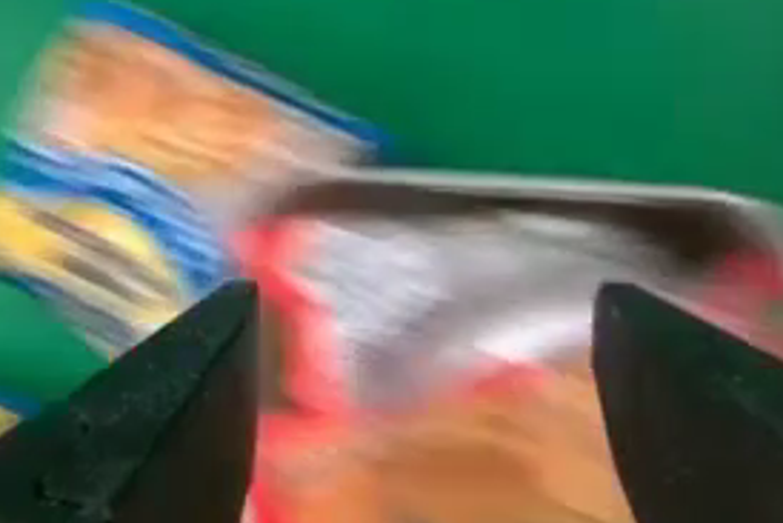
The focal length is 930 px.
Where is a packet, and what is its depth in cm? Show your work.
Location: (161, 138)
Endpoints: (86, 337), (233, 59)
Size in pixels = sqrt((233 - 86)^2 + (337 - 59)^2) = 314 px
True size ≈ 10.8 cm
Depth = focal length * true size / size in pixels = 930 * 10.8 / 314 = 32.0 cm
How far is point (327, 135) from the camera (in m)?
0.283
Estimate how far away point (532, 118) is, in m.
0.295
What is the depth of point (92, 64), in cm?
31.4
